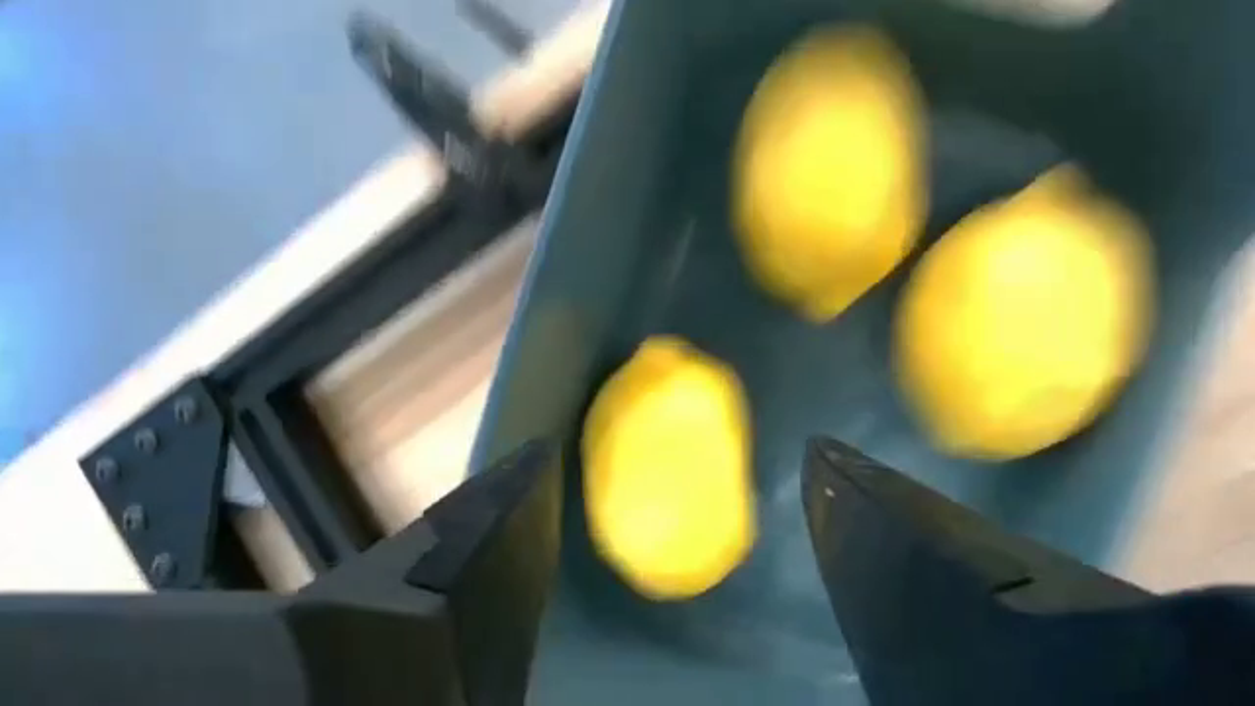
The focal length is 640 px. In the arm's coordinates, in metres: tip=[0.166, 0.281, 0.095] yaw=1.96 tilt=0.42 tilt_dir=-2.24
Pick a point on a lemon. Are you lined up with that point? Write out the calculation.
Lemon: pixel (663, 444)
Going straight down, the gripper lands at: (718, 435)
Gap right in the image ≈ -0.014 m
Gap up in the image ≈ -0.002 m
Image right, in the arm's axes = (cos(yaw), sin(yaw)) = (cos(1.96), sin(1.96)) = (-0.379, 0.925)
Image up, in the arm's axes = (-sin(yaw), cos(yaw)) = (-0.925, -0.379)
Move = gap right * image right + gap up * image up = -0.014 * (-0.379, 0.925) + (-0.002) * (-0.925, -0.379) = (0.007, -0.012) m
Goal = tip + move = (0.166, 0.281) + (0.007, -0.012) = (0.173, 0.269) m
Distance to move = sqrt(0.007^2 + (-0.012)^2) = 0.014 m
Lined up (within 0.02 m)? 0.014 < 0.02, so yes
